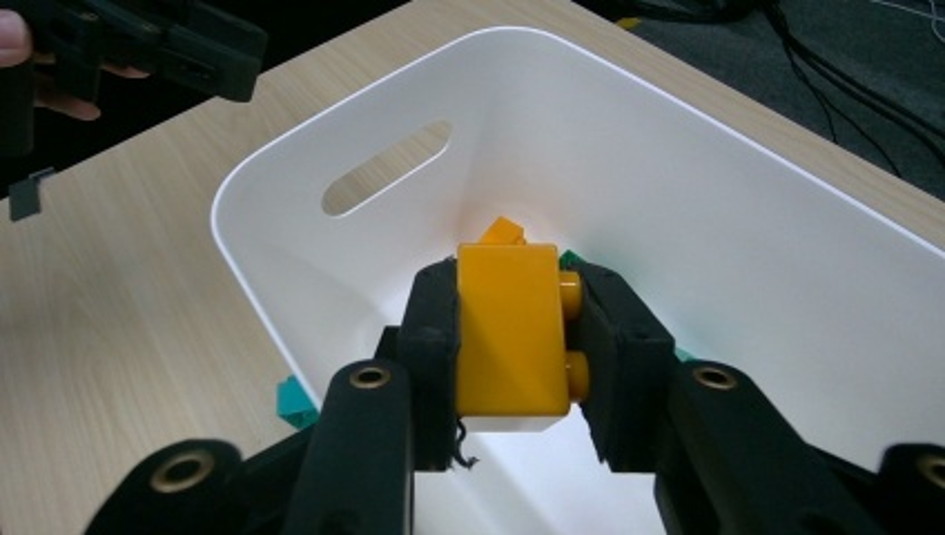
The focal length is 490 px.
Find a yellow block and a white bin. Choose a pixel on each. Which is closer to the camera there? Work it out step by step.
Yellow block: pixel (509, 362), depth: about 8.9 cm
White bin: pixel (792, 286), depth: about 20.9 cm
Compare the depths: 8.9 < 20.9
Answer: yellow block
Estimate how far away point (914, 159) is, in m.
1.20
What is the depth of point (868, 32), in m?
1.46
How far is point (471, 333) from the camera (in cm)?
9.1
